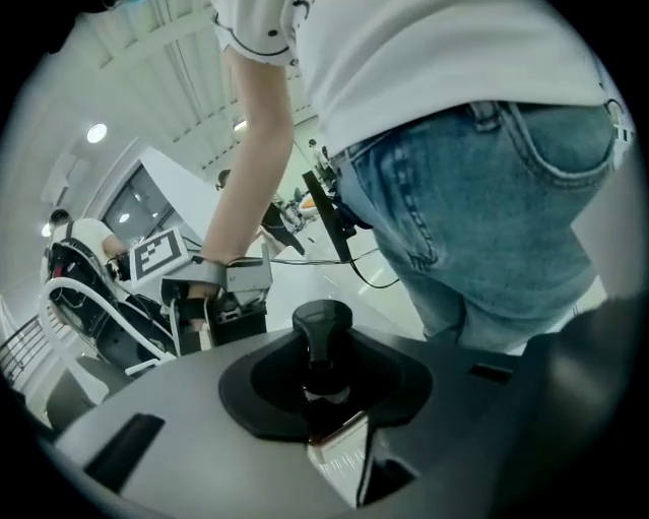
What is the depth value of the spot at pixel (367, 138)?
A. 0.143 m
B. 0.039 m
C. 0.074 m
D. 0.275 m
C.
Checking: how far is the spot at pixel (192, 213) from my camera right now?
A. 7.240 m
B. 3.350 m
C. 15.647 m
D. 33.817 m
B.
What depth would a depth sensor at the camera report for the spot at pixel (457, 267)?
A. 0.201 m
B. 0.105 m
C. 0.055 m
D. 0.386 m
B.
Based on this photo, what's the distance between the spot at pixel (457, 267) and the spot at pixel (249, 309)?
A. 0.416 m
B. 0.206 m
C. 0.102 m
B.
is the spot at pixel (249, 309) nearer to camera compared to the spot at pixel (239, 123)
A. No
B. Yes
B.
